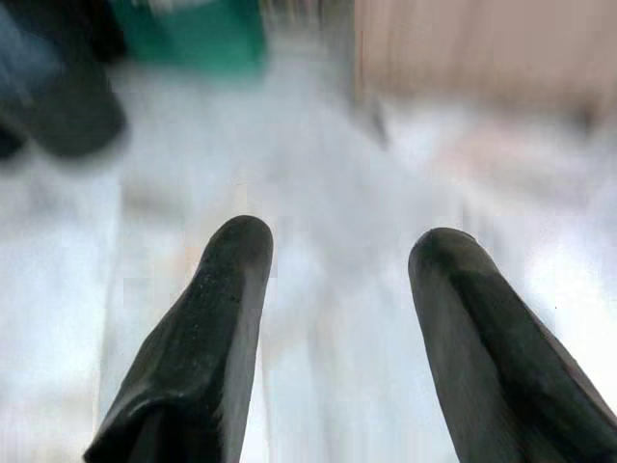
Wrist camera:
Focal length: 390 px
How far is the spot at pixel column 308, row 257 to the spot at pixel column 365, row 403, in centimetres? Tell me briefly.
31.5 centimeters
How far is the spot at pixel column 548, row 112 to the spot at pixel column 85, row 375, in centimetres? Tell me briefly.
117.2 centimeters
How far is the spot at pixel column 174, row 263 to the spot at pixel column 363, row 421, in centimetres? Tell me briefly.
50.9 centimeters
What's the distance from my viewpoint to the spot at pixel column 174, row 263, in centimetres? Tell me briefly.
It's about 87.3 centimeters away.
